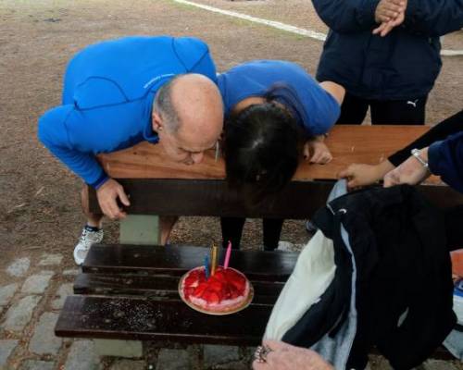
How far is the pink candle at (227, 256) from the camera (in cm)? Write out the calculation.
Edges: (230, 241), (225, 268)
Actual size: about 11.3 cm
Size in pixels = sqrt((230 - 225)^2 + (268 - 241)^2) = 27 px
Focal length: about 520 px
Distance = focal length * actual size / size in pixels = 520 * 11.3 / 27 = 217.6 cm
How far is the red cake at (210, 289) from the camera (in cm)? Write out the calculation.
Edges: (178, 290), (253, 290)
Actual size: about 29.7 cm
Size in pixels = 253 - 178 = 75 px
Distance = focal length * actual size / size in pixels = 520 * 29.7 / 75 = 205.9 cm
